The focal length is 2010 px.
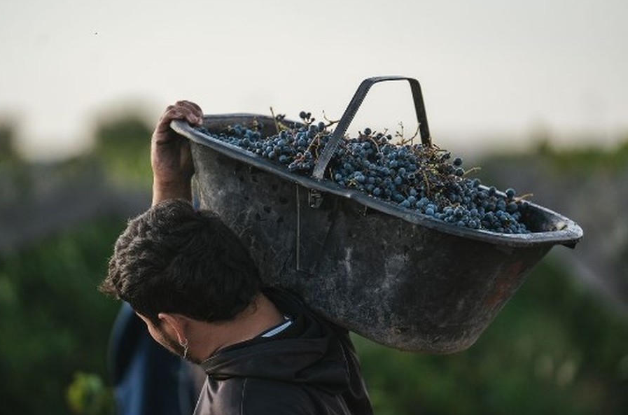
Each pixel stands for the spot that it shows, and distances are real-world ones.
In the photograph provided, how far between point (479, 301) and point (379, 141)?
0.43 metres

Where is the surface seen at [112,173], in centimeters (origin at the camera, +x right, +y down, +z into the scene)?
(-164, -27, 1634)

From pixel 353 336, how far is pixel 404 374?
589mm

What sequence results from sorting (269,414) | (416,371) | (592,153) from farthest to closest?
(592,153) → (416,371) → (269,414)

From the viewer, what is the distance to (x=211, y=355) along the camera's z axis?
4359mm

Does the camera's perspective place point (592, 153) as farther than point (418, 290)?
Yes

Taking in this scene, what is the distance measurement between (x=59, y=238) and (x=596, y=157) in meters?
4.77

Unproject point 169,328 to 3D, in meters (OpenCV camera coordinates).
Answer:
(-0.31, 0.26, 4.36)

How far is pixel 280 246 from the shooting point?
4.42 metres

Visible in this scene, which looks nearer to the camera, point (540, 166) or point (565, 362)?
point (565, 362)

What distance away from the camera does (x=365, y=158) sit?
4262 mm

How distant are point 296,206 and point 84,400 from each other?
459 centimetres

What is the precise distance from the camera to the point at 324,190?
404cm

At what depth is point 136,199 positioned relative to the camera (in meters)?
15.9

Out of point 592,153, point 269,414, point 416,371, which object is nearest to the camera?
point 269,414

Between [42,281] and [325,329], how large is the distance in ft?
29.9

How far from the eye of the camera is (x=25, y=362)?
1195 cm

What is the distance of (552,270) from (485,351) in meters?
1.83

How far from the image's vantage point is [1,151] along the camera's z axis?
1488cm

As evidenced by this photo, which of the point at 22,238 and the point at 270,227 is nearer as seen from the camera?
the point at 270,227

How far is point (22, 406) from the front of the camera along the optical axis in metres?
11.9

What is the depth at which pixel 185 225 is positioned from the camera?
13.8ft

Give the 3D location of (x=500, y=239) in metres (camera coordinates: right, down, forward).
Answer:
(0.36, 0.06, 3.92)
